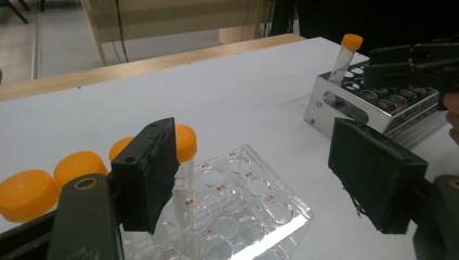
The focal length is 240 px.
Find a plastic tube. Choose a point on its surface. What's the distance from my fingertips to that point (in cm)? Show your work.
Where the fingertips would meet: at (249, 145), depth: about 11.4 cm
Plastic tube: at (351, 42), depth: about 26.6 cm
Ahead = object depth - fingertip depth = 26.6 - 11.4 = 15.2 cm
Right of the fingertips: about 12.9 cm
Down from the fingertips: about -10.7 cm
Total distance = sqrt(ahead^2 + right^2 + down^2) = sqrt(15.2^2 + 12.9^2 + (-10.7)^2) = 22.6 cm
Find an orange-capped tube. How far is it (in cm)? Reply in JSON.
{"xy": [81, 164], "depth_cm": 11.1}
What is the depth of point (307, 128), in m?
0.34
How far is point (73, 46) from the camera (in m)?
2.19
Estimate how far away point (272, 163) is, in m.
0.28
